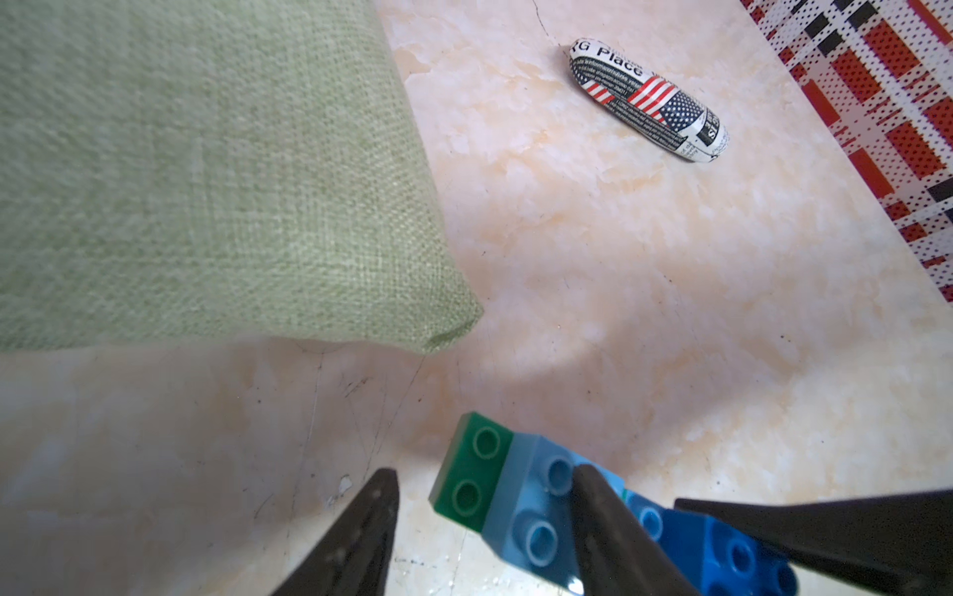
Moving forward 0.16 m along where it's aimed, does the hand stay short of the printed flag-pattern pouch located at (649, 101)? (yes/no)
yes
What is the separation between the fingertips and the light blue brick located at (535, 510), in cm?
approx. 1.6 cm
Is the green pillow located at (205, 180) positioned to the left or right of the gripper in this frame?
left
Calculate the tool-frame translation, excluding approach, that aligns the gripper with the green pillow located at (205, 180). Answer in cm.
6.2 cm to the left and 7.6 cm up
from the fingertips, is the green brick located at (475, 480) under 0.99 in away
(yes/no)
yes
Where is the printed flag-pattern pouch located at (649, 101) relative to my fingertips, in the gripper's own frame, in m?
0.140 m to the right, 0.097 m up and 0.255 m forward
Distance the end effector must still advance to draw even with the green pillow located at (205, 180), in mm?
approx. 15 mm
